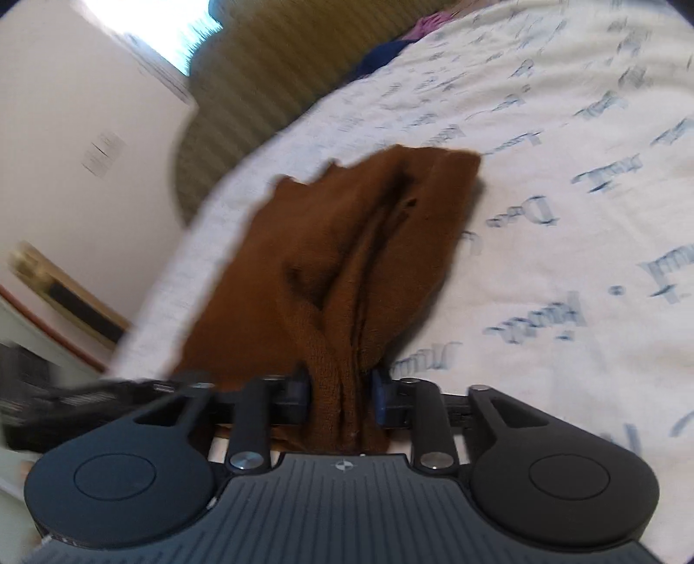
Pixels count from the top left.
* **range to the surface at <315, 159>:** 0.457 metres
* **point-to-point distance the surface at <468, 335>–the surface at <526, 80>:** 0.240 metres
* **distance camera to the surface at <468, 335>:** 0.136 metres
